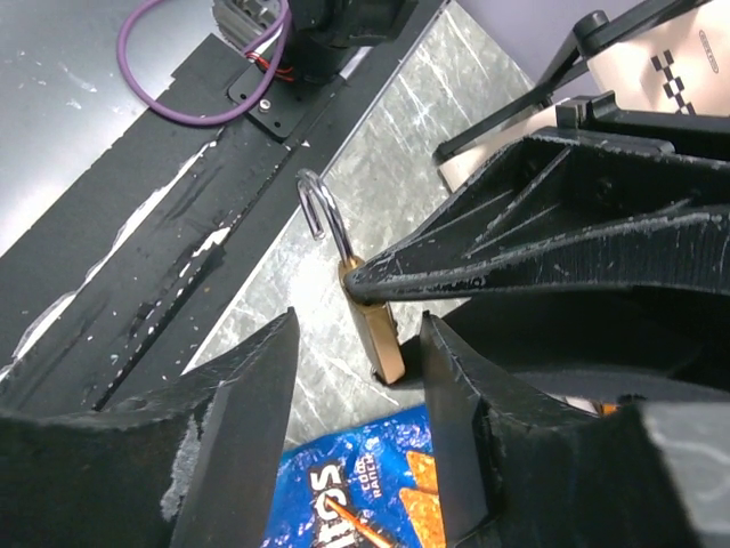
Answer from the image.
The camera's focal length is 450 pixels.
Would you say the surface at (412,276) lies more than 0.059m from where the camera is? yes
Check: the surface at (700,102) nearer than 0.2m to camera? no
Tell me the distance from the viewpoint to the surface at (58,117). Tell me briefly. Approximately 0.358m.
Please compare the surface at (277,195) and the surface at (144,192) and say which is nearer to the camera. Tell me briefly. The surface at (144,192), by the look of it.
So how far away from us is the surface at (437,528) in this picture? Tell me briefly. Estimated at 0.404m.
